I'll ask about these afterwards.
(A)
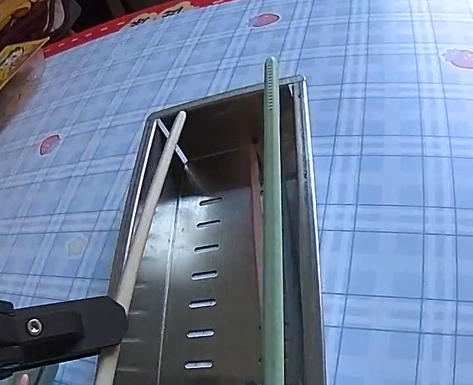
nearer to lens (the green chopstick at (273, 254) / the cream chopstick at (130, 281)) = green chopstick
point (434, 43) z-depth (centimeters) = 27.6
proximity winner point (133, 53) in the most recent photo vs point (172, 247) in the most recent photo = point (172, 247) in the most recent photo
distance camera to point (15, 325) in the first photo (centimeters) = 10.9
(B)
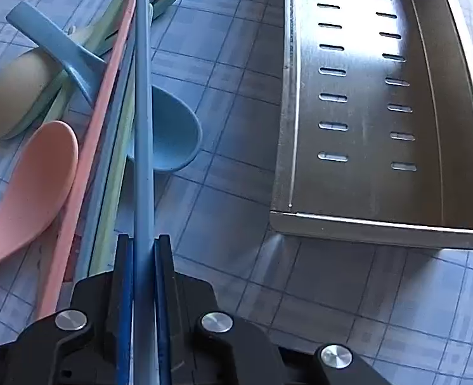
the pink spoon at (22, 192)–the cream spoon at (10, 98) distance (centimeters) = 5.6
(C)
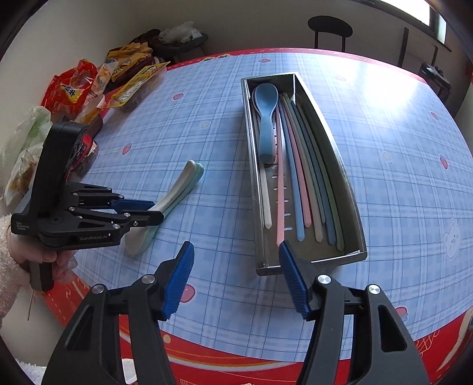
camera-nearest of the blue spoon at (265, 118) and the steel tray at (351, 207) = steel tray
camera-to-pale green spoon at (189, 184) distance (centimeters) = 22.4
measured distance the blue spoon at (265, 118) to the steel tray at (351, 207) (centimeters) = 15.5
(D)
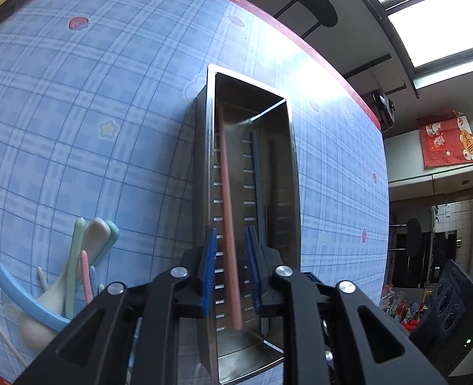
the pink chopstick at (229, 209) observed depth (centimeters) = 18.9
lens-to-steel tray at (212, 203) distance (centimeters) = 14.0
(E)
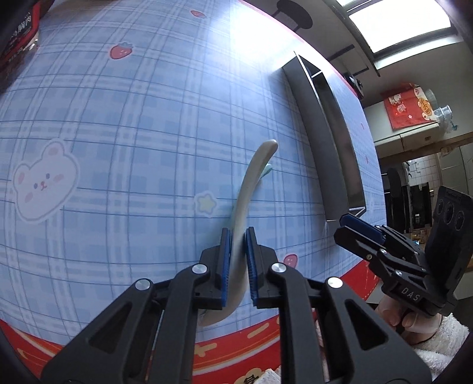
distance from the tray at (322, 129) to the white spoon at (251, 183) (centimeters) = 16.6
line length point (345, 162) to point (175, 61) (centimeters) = 30.3
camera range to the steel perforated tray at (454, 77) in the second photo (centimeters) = 16.7
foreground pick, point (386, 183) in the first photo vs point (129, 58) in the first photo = point (386, 183) in the first photo
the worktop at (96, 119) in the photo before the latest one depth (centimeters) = 13.3
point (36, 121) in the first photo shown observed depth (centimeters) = 41.8
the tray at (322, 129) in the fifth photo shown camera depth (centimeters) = 22.7
